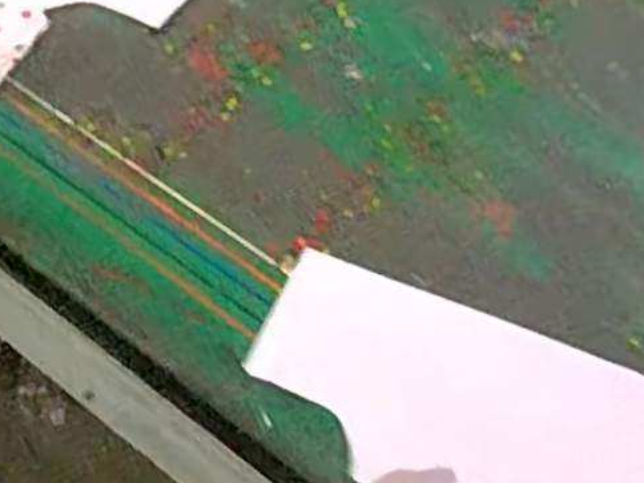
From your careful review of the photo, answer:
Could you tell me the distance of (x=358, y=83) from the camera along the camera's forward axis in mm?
846

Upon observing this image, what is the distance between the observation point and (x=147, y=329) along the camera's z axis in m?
0.711

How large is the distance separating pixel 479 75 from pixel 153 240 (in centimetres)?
33.8

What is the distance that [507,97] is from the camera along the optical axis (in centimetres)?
81.8

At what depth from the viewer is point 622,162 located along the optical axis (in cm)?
77.7

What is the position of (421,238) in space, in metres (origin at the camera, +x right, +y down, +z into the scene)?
(0.085, -0.001, 0.750)

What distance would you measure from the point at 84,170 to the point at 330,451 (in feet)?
1.128

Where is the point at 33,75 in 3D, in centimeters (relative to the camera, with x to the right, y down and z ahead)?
(-27.0, -15.4, 84.9)

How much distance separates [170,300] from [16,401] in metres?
0.196

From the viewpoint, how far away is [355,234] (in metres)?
0.751

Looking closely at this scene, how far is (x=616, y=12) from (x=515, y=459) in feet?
1.582

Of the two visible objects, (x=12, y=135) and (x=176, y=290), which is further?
(x=12, y=135)

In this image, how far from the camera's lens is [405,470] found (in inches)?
24.43

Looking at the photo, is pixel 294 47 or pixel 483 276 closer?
pixel 483 276

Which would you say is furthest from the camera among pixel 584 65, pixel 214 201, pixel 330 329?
pixel 584 65

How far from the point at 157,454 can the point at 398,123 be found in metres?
0.367

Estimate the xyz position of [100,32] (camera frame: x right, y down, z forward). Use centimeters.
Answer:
(-21.4, -20.0, 87.9)

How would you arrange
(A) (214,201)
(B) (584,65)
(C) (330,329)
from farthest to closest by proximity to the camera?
(B) (584,65)
(A) (214,201)
(C) (330,329)

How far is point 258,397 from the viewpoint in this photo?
0.668 metres

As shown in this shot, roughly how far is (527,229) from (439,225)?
0.075 m

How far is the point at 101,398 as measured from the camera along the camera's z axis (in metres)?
0.670

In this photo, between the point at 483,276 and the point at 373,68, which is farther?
the point at 373,68

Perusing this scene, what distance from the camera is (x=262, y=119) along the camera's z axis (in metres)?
0.823
